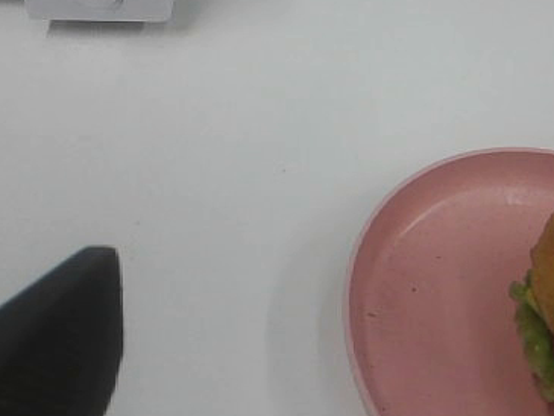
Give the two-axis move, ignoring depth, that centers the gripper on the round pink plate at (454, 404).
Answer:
right: 0.046 m; down: 0.170 m
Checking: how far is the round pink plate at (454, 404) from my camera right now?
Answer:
0.337 m
